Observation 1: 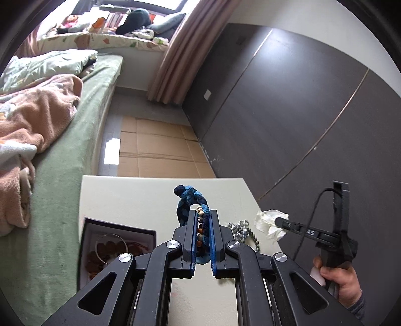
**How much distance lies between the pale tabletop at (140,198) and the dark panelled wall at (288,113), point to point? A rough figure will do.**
approximately 778 millimetres

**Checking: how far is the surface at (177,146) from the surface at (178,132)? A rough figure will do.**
approximately 225 millimetres

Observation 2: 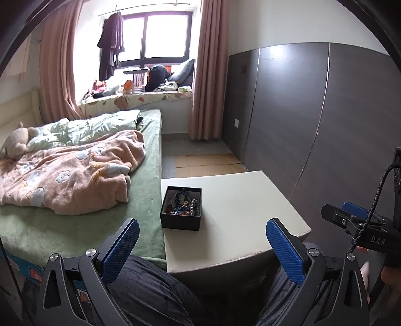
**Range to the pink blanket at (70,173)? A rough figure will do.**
approximately 435 millimetres

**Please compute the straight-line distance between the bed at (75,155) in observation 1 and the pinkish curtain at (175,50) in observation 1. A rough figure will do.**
approximately 1365 millimetres

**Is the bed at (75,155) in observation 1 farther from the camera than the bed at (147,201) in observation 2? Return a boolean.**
false

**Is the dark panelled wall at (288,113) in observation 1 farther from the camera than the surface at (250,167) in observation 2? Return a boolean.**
false

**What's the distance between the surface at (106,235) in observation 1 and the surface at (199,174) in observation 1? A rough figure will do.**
approximately 916 millimetres

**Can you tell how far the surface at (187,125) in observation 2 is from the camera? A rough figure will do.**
approximately 1973 millimetres

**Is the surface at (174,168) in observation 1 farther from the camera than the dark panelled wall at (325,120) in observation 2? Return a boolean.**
true

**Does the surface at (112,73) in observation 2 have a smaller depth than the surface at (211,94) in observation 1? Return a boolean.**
false

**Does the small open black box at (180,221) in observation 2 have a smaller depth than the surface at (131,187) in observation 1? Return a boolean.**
false

